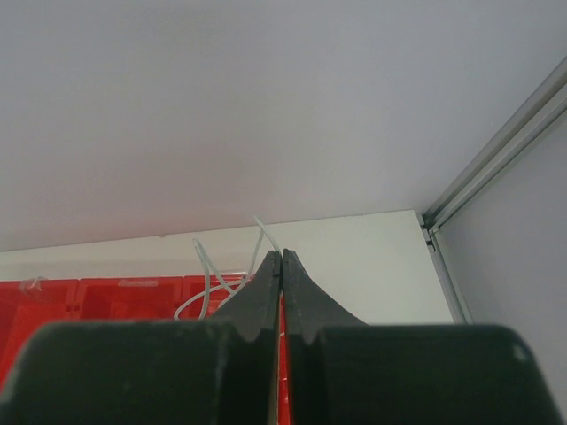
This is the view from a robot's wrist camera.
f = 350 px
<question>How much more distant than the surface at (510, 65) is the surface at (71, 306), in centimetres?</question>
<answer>6.9 centimeters</answer>
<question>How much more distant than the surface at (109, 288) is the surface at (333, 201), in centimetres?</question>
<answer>9.9 centimeters</answer>
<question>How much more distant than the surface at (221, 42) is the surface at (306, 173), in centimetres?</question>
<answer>17.0 centimeters</answer>
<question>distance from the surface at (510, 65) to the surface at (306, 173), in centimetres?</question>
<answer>23.0 centimeters</answer>
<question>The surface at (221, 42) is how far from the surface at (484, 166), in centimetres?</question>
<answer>36.4 centimeters</answer>
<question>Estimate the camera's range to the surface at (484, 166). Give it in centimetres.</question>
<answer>44.4 centimeters</answer>
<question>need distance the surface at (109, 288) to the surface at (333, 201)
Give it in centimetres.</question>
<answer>31.0 centimeters</answer>
